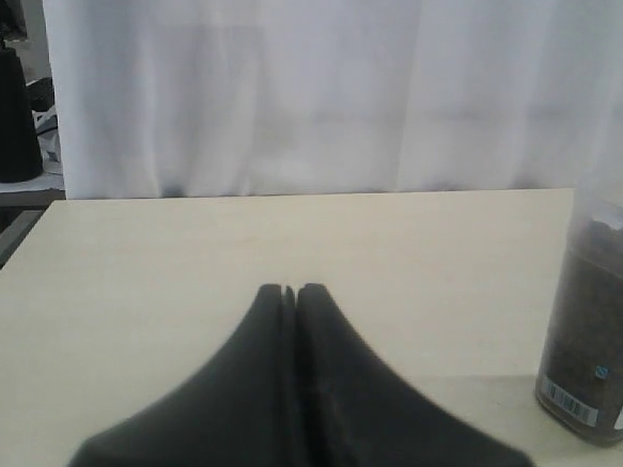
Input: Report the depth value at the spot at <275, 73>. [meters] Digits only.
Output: 0.610
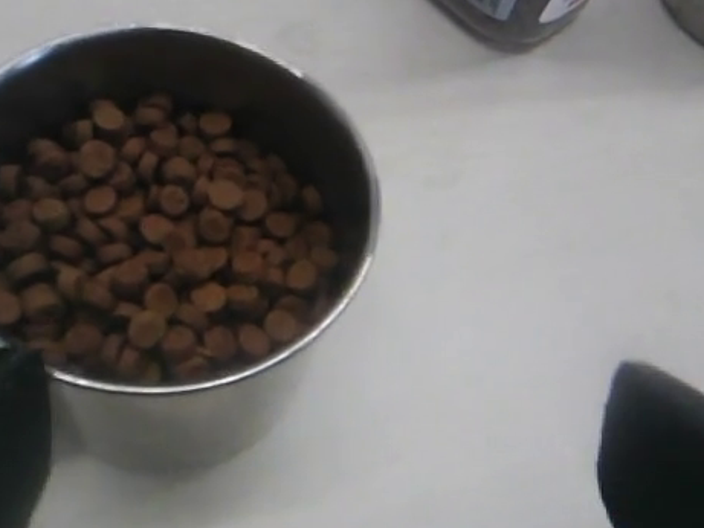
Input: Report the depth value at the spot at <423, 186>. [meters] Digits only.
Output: 0.247
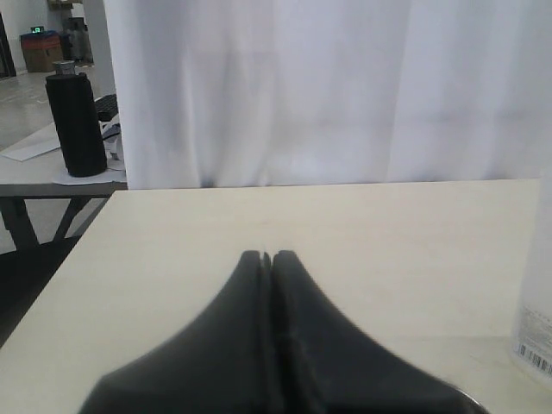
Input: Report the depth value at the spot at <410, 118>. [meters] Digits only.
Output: 0.645
